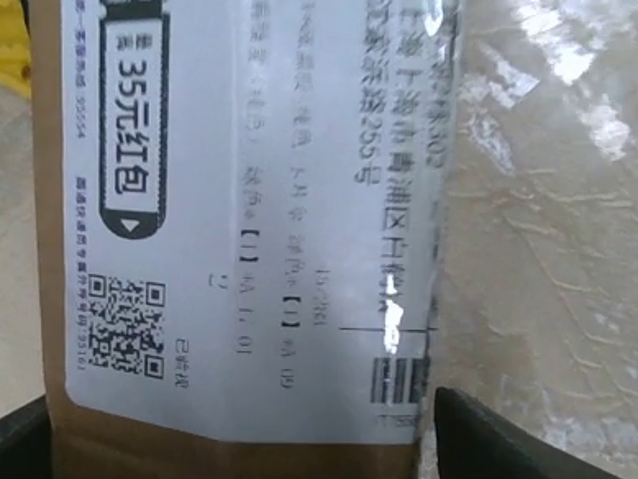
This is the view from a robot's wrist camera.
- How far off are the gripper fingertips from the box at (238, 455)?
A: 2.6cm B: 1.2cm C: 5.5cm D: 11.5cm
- C
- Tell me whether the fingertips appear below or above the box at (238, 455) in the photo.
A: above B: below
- A
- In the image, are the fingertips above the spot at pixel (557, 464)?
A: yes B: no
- A
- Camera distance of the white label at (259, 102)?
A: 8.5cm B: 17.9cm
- A
